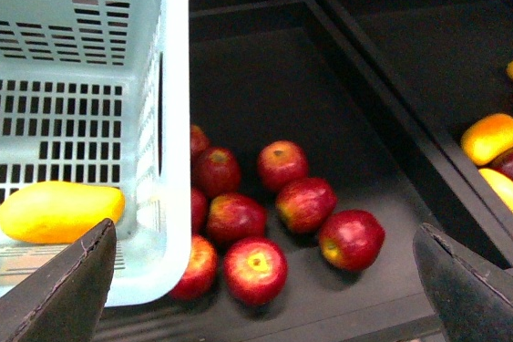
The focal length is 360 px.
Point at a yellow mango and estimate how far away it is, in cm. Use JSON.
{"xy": [60, 210], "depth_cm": 34.7}
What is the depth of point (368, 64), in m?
0.703
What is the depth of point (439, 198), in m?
0.514
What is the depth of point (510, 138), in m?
0.606
